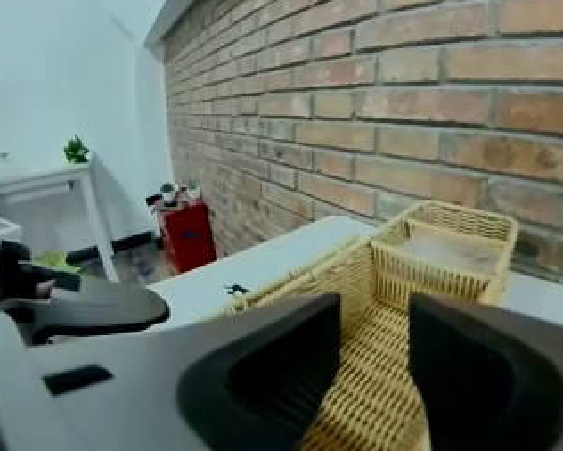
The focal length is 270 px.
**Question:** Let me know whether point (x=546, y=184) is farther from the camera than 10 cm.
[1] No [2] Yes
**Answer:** 2

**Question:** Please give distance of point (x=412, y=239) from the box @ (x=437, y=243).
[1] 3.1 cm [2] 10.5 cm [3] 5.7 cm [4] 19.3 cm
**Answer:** 1

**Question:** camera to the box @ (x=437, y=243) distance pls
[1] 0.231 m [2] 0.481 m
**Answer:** 1

